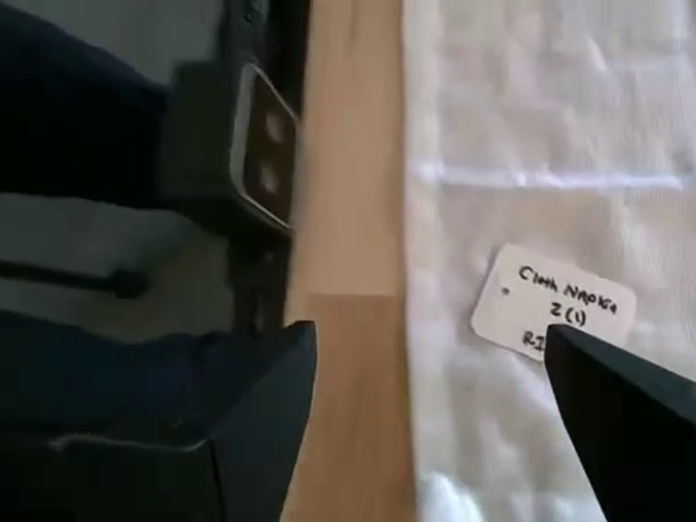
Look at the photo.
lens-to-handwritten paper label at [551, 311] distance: 15.8 centimeters
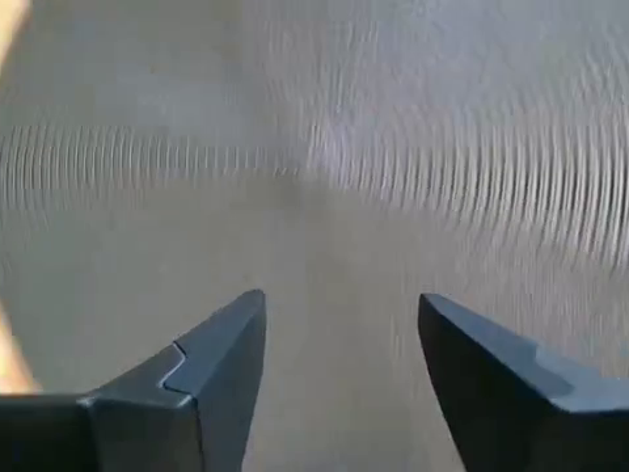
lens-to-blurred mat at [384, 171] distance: 20.8 centimeters
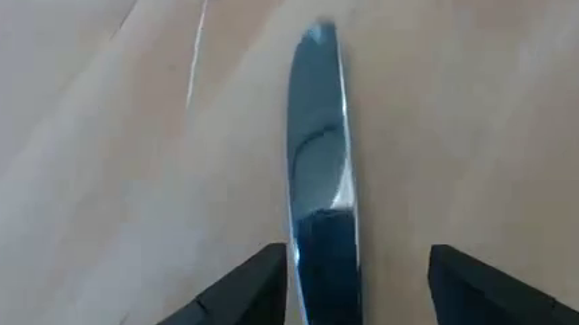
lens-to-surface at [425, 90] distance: 14.5 centimeters
